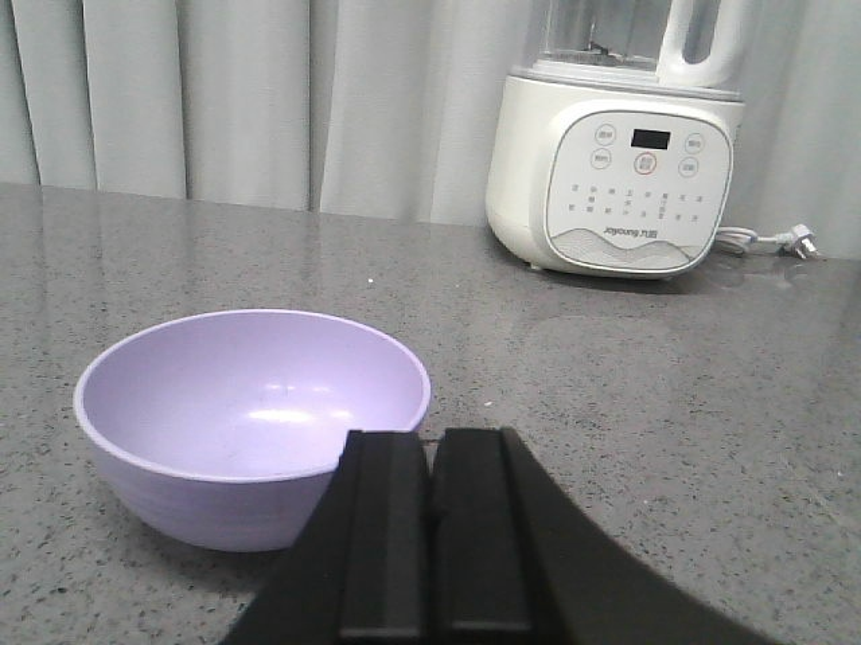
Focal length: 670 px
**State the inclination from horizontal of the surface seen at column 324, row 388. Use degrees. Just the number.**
55

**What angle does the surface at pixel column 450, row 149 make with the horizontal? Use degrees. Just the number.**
89

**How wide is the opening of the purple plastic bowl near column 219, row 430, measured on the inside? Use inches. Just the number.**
5

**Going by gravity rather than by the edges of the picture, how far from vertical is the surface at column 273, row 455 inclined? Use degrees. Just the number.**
83

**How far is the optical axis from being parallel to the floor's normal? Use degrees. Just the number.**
67

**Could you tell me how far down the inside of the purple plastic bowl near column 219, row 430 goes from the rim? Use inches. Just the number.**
2

